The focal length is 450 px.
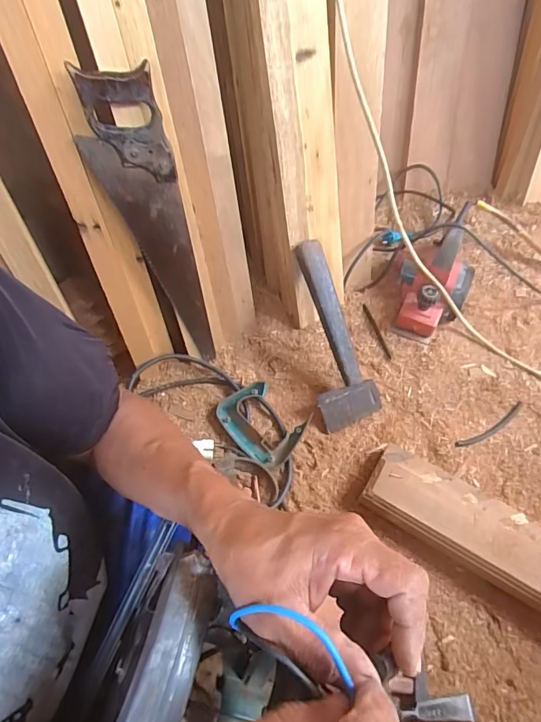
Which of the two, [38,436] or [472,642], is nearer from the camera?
[38,436]

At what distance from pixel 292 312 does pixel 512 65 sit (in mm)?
820

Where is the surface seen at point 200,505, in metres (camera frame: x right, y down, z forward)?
(-0.048, 0.098, 0.304)

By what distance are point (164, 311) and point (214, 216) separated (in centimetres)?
19.1

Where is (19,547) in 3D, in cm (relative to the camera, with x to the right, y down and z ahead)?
(-18.2, 13.5, 32.3)

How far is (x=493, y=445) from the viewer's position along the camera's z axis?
2.712 ft

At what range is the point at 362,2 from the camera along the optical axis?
0.681m

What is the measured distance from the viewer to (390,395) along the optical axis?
873mm

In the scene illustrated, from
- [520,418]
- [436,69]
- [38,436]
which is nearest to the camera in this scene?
[38,436]

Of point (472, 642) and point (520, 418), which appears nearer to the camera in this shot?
point (472, 642)

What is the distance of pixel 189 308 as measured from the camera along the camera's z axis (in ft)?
2.571

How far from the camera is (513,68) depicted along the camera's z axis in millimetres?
1100

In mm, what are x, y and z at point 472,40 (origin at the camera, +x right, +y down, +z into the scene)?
(466, -740, 1061)

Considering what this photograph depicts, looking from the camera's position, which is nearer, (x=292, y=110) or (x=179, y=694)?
(x=179, y=694)

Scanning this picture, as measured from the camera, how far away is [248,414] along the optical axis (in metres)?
0.843

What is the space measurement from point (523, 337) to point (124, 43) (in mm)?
873

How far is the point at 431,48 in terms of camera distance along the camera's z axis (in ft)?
3.307

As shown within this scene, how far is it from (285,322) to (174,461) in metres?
0.613

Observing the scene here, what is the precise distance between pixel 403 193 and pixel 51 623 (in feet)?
3.644

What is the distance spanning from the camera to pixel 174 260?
28.18 inches

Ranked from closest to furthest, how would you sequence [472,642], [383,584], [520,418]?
[383,584] → [472,642] → [520,418]

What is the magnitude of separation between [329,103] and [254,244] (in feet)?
1.032

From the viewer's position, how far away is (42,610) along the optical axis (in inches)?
13.62
